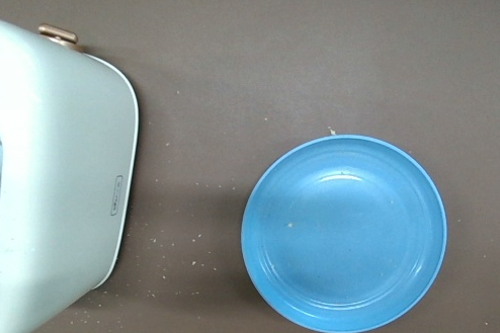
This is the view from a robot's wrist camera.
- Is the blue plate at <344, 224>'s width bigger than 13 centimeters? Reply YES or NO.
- YES.
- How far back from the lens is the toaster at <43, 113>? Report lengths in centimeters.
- 23.4 centimeters.
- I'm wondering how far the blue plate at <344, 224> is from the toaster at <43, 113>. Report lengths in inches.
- 10.8 inches.
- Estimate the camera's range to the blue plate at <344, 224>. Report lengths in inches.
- 15.6 inches.
